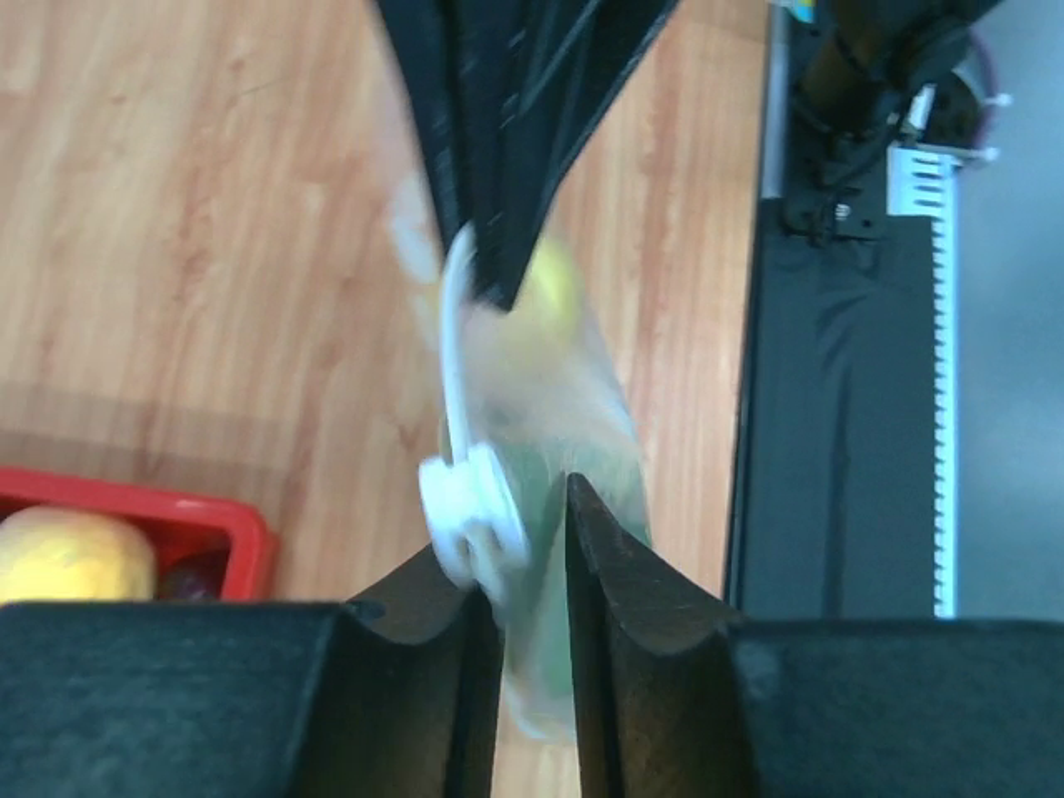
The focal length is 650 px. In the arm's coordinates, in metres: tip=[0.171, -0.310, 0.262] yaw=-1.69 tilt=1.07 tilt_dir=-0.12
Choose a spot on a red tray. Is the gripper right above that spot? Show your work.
Red tray: at (245, 536)
Going straight down, the gripper lands at: (540, 522)
Gap right in the image: about -0.144 m
Gap up in the image: about -0.010 m
Image right, in the arm's axes = (cos(yaw), sin(yaw)) = (cos(-1.69), sin(-1.69)) = (-0.119, -0.993)
Image up, in the arm's axes = (-sin(yaw), cos(yaw)) = (0.993, -0.119)
Move = gap right * image right + gap up * image up = -0.144 * (-0.119, -0.993) + (-0.010) * (0.993, -0.119) = (0.007, 0.144) m
New position = tip + move = (0.171, -0.310) + (0.007, 0.144) = (0.178, -0.166) m
Distance to move = sqrt(0.007^2 + 0.144^2) = 0.144 m
Lined up (within 0.02 m)? 0.144 >= 0.02, so no
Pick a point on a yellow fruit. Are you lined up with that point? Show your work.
Yellow fruit: at (60, 556)
Going straight down, the gripper lands at: (540, 522)
Gap right in the image: about -0.234 m
Gap up in the image: about -0.021 m
Image right, in the arm's axes = (cos(yaw), sin(yaw)) = (cos(-1.69), sin(-1.69)) = (-0.119, -0.993)
Image up, in the arm's axes = (-sin(yaw), cos(yaw)) = (0.993, -0.119)
Move = gap right * image right + gap up * image up = -0.234 * (-0.119, -0.993) + (-0.021) * (0.993, -0.119) = (0.007, 0.235) m
New position = tip + move = (0.171, -0.310) + (0.007, 0.235) = (0.178, -0.075) m
Distance to move = sqrt(0.007^2 + 0.235^2) = 0.235 m
Lined up (within 0.02 m)? 0.235 >= 0.02, so no
